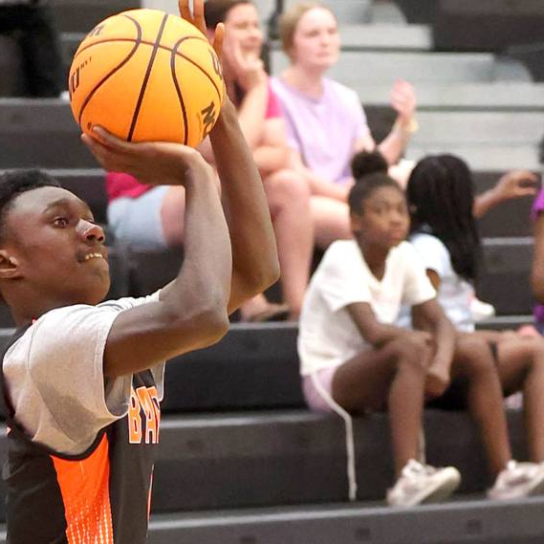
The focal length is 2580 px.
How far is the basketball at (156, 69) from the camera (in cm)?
422.8
